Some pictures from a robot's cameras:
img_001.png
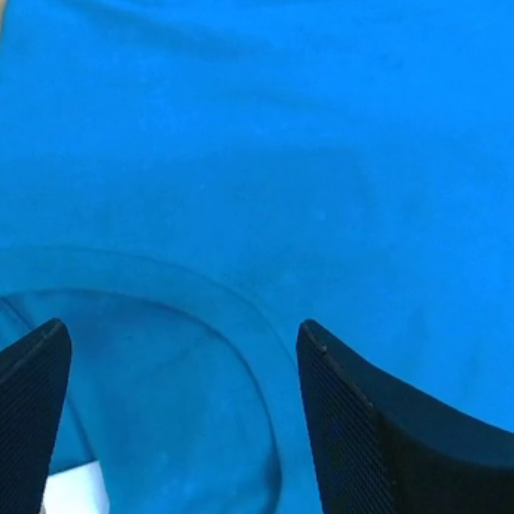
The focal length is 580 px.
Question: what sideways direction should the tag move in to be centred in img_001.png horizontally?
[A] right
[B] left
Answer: A

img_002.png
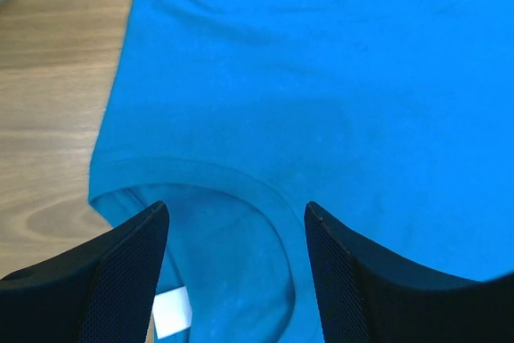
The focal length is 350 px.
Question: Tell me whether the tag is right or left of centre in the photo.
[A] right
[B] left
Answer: B

